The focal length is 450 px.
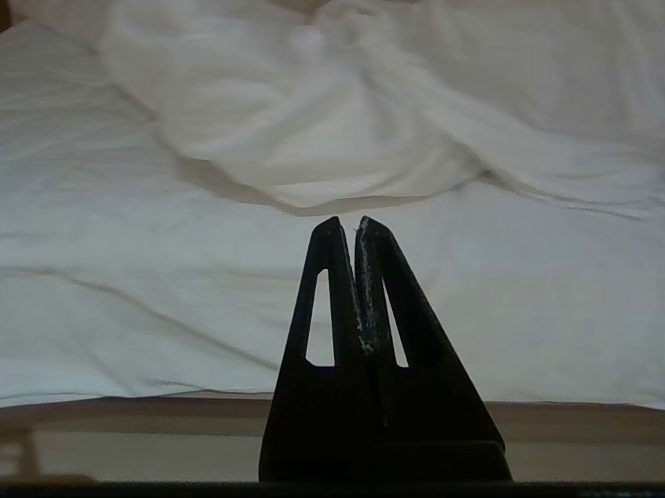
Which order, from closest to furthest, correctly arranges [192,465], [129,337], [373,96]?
[373,96] < [129,337] < [192,465]

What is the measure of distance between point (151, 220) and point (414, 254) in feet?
0.984

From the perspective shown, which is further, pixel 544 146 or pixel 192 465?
pixel 192 465

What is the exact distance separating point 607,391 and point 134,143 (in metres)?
0.706

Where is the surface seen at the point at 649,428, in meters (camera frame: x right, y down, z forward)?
(0.581, 0.330, 0.825)

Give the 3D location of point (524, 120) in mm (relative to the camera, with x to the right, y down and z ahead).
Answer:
(205, -137, 482)

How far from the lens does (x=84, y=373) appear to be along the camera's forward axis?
59.7 cm

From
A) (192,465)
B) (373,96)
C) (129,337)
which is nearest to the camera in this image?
(373,96)

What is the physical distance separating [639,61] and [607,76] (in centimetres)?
5.2

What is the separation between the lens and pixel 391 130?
45.2 centimetres

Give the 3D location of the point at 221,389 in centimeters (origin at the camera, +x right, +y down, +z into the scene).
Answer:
(-14.8, 18.7, 59.4)

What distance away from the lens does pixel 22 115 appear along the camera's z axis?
67.6 centimetres

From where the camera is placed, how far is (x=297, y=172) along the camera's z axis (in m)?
0.450

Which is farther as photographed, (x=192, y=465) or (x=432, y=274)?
(x=192, y=465)

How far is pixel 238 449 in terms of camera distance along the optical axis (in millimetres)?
852

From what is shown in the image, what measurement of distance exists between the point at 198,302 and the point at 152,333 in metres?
0.085

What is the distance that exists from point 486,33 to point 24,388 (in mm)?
767

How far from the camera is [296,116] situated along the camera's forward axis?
417 mm

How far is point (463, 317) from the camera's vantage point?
517 millimetres

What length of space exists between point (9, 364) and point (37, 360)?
46 millimetres

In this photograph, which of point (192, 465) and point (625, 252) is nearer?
point (625, 252)

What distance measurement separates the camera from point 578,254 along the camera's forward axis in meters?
0.492

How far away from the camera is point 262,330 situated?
1.757 ft
